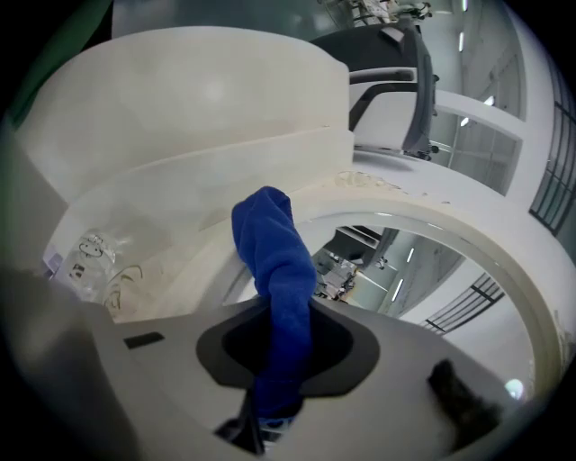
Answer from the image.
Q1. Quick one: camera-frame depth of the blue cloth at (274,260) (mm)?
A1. About 98 millimetres

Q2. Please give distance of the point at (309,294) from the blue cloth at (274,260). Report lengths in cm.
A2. About 3.5 centimetres

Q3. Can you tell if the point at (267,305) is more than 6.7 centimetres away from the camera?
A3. Yes

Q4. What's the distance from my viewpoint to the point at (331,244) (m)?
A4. About 1.066 metres

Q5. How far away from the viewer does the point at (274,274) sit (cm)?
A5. About 9.7 centimetres

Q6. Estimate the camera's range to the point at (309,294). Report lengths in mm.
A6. About 91 millimetres

